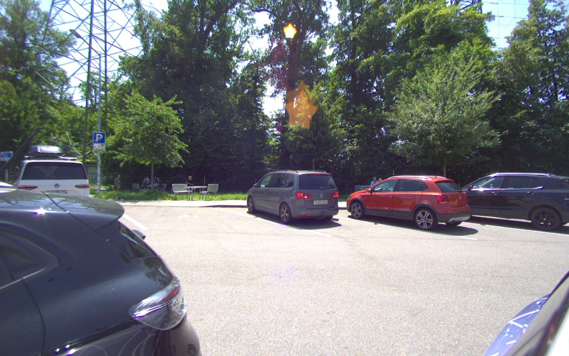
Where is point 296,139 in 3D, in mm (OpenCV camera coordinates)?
(721, -2220, 18135)

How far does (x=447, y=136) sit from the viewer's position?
56.3 feet

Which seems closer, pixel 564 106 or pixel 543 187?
pixel 543 187

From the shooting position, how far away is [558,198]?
836cm

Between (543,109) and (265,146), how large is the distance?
22637 millimetres

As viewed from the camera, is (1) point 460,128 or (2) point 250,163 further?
(2) point 250,163

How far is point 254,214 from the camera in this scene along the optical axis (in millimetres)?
11043

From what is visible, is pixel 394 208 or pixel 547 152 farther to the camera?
pixel 547 152

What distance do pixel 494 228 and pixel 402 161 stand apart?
650 inches

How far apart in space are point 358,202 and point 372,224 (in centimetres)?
147

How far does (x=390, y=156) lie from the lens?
23.7 m

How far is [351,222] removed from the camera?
9.32 metres

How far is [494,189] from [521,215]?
98 centimetres

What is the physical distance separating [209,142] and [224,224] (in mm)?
19471

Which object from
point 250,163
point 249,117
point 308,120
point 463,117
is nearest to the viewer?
point 463,117

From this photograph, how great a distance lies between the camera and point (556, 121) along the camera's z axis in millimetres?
20049

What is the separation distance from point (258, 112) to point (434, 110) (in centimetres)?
1460

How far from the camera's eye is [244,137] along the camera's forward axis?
27.9 meters

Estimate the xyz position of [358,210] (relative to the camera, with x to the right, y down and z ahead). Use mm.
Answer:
(2560, 1081, 10383)

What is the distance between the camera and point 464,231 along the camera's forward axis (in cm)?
796

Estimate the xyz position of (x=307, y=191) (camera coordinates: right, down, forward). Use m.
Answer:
(0.67, 0.39, 8.79)

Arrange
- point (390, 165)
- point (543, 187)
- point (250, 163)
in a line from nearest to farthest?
point (543, 187), point (390, 165), point (250, 163)

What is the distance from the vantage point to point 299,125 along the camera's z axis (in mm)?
18692
